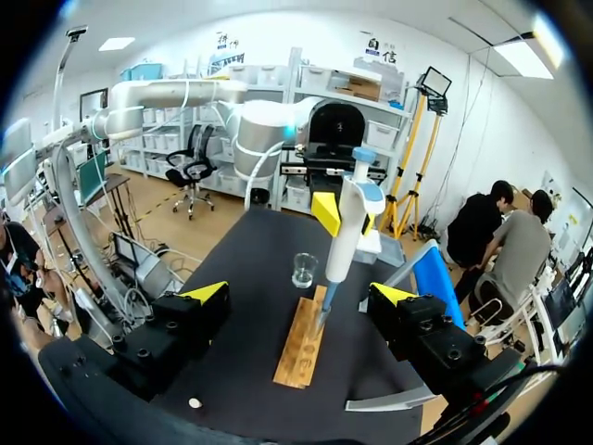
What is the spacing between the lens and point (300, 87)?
1.53 metres

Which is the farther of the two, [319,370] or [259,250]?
[259,250]

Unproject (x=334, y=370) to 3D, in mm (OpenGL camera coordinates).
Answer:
(77, -343, -335)

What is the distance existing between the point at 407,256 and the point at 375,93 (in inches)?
69.42

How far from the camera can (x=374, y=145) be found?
1668 mm

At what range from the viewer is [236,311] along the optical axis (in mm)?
440

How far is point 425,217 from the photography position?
2.30 m

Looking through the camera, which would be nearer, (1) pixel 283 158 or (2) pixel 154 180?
(1) pixel 283 158

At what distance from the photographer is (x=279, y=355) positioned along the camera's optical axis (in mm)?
357

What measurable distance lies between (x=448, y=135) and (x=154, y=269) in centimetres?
313.2

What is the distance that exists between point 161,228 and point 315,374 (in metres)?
2.06

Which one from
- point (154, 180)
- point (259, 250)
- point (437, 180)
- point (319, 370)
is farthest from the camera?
point (154, 180)

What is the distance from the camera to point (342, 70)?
1410 mm

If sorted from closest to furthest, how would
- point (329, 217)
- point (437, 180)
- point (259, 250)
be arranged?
point (329, 217) → point (259, 250) → point (437, 180)

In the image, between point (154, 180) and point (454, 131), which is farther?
point (154, 180)

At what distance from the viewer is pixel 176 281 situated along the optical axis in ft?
3.73

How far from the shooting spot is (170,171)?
5.813ft

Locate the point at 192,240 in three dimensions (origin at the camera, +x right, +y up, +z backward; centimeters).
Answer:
(-103.2, -22.0, -165.6)

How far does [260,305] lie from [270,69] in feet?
6.53

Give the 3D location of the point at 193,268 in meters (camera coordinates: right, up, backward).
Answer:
(-0.876, -0.416, -1.389)

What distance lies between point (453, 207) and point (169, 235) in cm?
349.8

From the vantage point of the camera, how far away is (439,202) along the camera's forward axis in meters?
2.15

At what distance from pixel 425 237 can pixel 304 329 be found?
7.964ft
